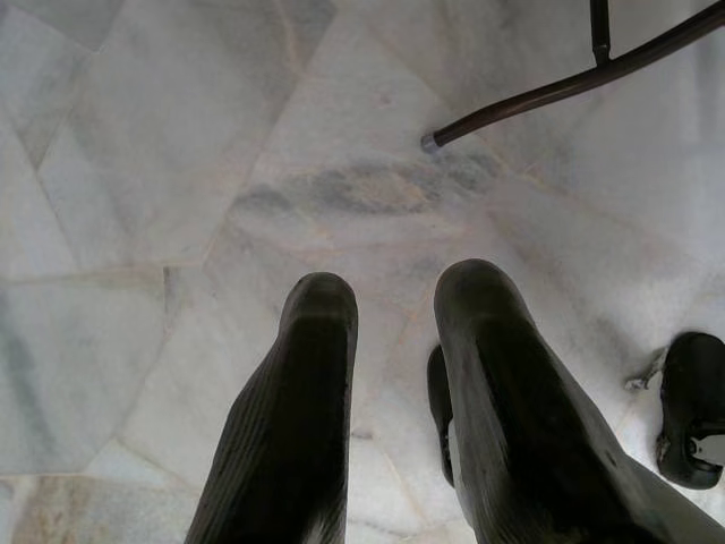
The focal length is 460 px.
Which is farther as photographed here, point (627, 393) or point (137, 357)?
point (137, 357)

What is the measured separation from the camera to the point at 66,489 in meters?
0.674

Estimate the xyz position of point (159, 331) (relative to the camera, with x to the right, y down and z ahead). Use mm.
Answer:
(-303, 88, 671)

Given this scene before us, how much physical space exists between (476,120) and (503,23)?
18.4 centimetres

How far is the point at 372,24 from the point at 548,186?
33.2cm

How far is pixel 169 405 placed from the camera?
2.173 feet

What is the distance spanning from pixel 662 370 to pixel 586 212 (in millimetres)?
222

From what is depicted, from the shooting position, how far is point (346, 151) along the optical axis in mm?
643

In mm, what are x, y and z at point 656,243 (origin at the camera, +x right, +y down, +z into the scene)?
(373, -36, 590)

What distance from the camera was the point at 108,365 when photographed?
26.67 inches

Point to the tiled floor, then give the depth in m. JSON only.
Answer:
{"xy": [171, 171], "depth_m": 0.678}

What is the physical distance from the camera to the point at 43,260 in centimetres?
70.2

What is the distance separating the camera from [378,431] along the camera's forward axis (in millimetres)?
617

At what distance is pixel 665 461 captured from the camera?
22.18 inches

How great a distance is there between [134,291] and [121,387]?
140mm

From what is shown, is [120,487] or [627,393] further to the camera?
[120,487]

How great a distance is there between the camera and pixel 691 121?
58.5 centimetres
